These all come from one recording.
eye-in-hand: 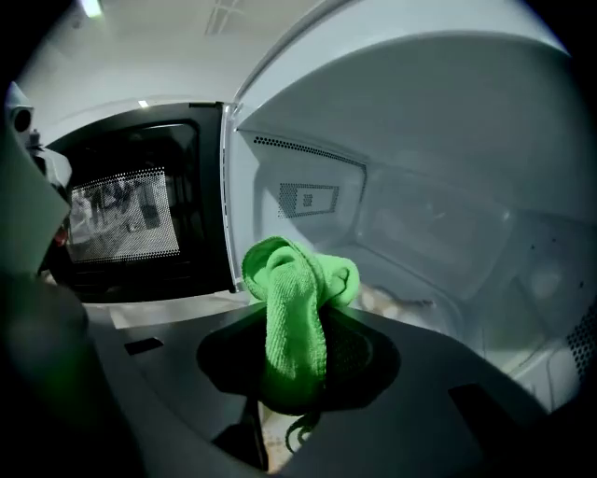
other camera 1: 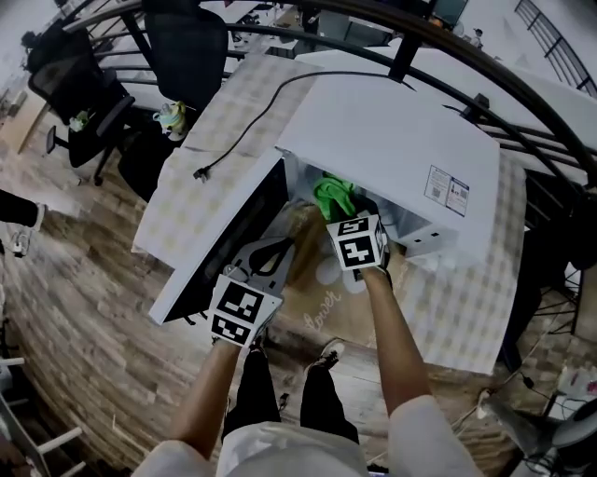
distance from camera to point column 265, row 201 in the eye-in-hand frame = 0.196 meters
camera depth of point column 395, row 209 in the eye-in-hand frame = 0.264 meters
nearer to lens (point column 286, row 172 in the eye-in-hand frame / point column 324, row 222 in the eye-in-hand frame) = point column 286, row 172 in the eye-in-hand frame
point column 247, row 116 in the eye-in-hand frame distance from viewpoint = 0.095 meters
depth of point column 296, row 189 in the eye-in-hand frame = 0.222 meters
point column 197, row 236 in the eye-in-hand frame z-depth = 0.149 meters
